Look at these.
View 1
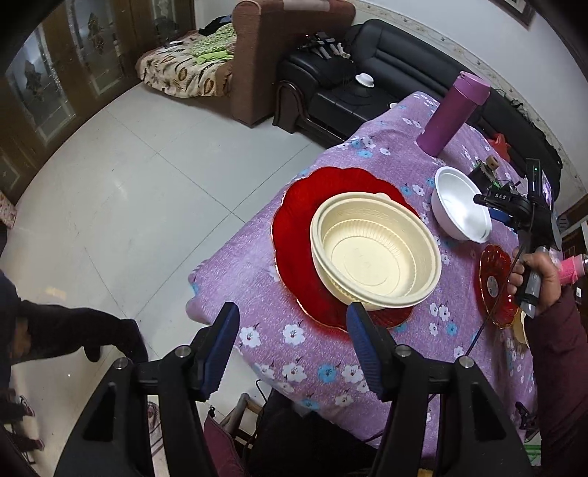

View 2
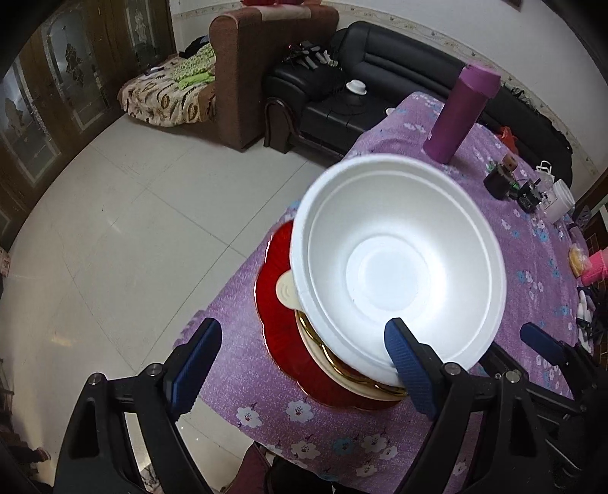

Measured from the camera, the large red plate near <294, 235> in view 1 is 23.0 centimeters away.
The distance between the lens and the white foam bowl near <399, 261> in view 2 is 15.7 centimeters.
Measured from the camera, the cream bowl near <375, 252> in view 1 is 25.9 centimeters away.
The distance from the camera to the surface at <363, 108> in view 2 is 104.7 centimeters.
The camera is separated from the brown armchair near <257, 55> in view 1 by 85.3 centimeters.
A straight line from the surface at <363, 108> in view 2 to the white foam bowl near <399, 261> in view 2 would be 122.2 centimeters long.
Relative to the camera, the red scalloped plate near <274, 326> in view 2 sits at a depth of 17.1 centimeters.
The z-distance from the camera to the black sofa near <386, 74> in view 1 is 104.9 centimeters.
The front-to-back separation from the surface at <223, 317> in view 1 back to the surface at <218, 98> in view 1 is 135.2 centimeters.
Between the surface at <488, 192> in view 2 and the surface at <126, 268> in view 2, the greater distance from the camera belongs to the surface at <126, 268> in view 2.
